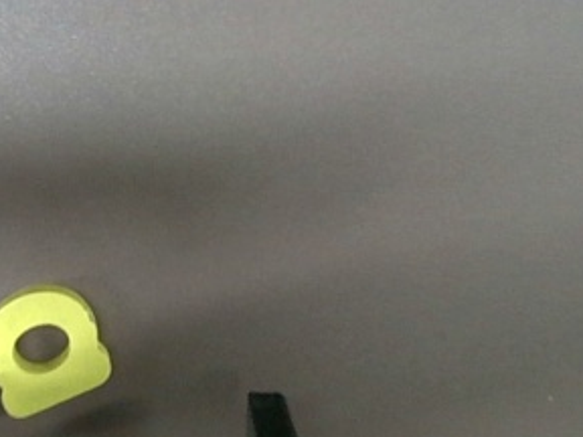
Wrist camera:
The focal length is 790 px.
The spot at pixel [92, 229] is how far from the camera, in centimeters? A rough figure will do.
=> 17
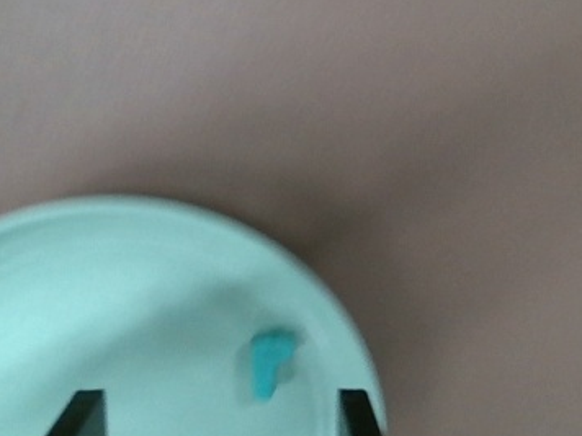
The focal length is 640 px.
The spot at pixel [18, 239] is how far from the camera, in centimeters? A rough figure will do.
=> 22
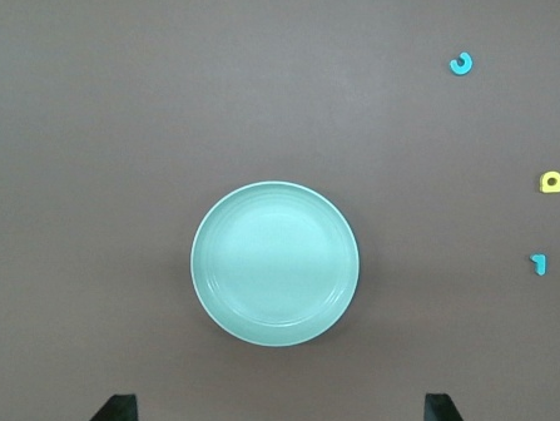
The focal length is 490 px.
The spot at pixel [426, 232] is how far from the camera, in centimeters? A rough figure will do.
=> 58
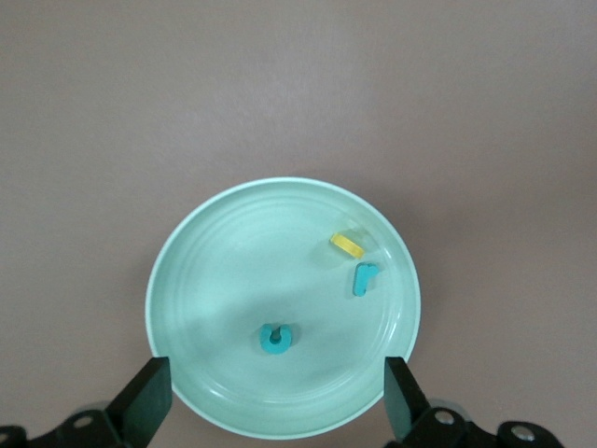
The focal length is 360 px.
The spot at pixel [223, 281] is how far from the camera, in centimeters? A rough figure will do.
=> 27
